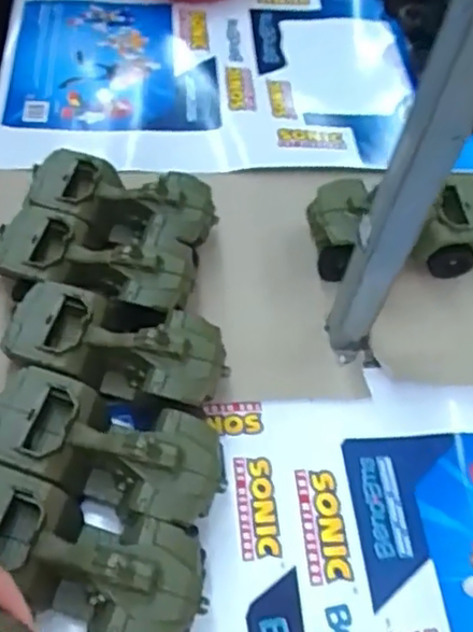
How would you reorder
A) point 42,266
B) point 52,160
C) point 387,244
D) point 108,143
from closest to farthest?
point 387,244, point 42,266, point 52,160, point 108,143

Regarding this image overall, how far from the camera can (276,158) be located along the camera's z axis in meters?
0.749

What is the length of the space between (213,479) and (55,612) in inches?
5.76

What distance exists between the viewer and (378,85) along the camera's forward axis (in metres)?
0.817

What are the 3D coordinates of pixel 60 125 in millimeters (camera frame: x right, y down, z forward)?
(-208, -225, 765)

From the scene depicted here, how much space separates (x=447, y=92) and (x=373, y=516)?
0.334 m

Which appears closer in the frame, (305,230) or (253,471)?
(253,471)

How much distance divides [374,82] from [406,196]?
40.9 cm

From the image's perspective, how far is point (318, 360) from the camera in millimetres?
635

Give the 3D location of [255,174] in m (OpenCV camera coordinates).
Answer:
(0.020, -0.158, 0.743)

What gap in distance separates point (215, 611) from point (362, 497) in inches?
5.83

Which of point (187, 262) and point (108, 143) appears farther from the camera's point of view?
point (108, 143)

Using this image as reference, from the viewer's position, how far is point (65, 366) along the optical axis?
0.531 meters

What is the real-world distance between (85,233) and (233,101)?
11.60 inches

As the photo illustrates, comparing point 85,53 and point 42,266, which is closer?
point 42,266

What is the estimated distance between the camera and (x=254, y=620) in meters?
0.508

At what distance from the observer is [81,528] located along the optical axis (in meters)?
0.504

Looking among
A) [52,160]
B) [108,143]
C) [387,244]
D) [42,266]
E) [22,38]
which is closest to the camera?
[387,244]

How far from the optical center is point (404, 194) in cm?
46.7

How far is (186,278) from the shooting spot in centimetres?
59.1

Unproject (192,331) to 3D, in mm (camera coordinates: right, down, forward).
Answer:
(-36, 12, 549)

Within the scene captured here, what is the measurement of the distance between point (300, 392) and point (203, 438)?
0.134 meters

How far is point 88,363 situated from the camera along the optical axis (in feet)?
1.814
